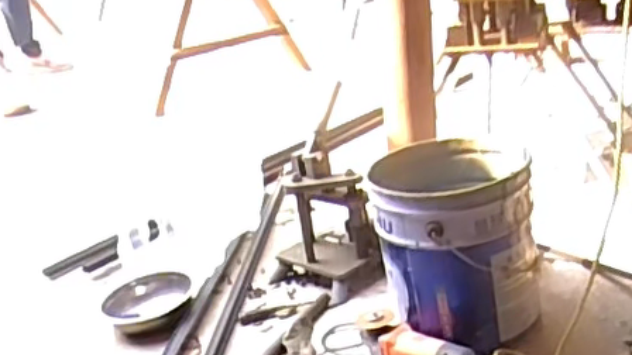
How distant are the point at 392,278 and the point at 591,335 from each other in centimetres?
37.1

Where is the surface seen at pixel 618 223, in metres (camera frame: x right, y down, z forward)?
(0.687, 0.103, 1.733)

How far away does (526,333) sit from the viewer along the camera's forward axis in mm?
1342

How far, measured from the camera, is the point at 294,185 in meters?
1.635

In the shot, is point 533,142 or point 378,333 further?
point 533,142

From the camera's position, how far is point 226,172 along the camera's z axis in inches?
93.78

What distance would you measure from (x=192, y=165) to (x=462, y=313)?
4.450ft

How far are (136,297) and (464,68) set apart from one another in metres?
1.093

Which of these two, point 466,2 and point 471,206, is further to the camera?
point 466,2

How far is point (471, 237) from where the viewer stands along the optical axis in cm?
123.9

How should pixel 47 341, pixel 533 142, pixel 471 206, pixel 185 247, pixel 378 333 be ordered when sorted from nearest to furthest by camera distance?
pixel 471 206 → pixel 378 333 → pixel 47 341 → pixel 185 247 → pixel 533 142

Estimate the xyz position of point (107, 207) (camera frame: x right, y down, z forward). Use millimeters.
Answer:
(-549, 83, 2208)

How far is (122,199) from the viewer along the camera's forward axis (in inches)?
87.91

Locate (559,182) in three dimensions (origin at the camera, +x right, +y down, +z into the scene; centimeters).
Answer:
(66.5, 1.3, 210.8)

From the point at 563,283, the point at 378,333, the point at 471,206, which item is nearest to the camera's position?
the point at 471,206

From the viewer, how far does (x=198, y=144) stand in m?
2.743

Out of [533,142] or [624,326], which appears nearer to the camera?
[624,326]

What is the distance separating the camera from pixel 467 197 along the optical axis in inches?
48.33

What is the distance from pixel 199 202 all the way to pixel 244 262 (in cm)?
32.0

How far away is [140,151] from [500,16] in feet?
4.342

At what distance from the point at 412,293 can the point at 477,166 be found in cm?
27.3

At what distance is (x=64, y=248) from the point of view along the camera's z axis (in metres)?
2.023

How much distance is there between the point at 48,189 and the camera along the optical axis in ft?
7.925
